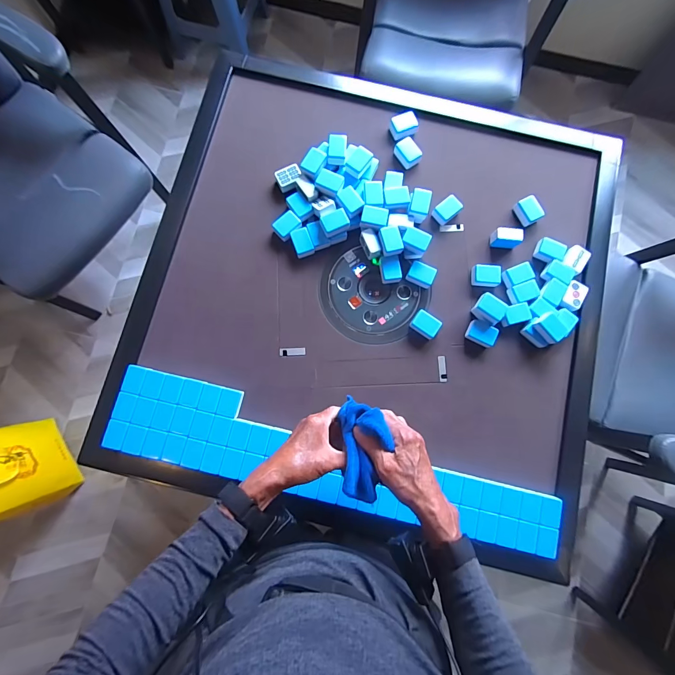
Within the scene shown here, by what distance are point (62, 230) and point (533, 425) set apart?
54.37 inches

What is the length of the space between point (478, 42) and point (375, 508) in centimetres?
158.0

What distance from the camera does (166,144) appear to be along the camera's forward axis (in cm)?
172.7

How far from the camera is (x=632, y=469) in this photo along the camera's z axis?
1414 mm

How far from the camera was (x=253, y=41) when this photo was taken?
6.067 ft

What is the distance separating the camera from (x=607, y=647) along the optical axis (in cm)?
138.5

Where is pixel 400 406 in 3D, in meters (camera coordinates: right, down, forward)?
(0.129, 0.141, 0.701)

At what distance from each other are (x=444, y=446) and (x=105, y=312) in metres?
1.579

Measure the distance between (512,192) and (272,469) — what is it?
782 millimetres

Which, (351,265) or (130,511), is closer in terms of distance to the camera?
(351,265)

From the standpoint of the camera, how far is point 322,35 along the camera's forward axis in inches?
75.07

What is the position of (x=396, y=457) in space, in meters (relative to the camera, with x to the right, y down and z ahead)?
(0.076, 0.156, 0.442)

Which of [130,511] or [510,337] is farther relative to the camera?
[130,511]

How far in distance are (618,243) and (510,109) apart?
3.142ft

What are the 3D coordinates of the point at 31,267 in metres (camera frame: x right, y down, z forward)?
(-0.932, -0.212, 1.038)

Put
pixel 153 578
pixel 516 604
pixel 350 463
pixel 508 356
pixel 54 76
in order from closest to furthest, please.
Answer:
pixel 153 578
pixel 350 463
pixel 508 356
pixel 54 76
pixel 516 604

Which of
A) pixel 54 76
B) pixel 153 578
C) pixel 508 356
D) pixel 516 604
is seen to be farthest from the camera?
pixel 516 604

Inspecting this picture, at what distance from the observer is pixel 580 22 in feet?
5.279

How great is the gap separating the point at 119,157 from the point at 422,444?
1.254 m

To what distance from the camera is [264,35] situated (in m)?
1.869

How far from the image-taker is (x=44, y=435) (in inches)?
53.40

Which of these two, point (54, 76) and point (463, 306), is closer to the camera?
point (463, 306)

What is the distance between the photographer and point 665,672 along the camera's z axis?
1314 millimetres
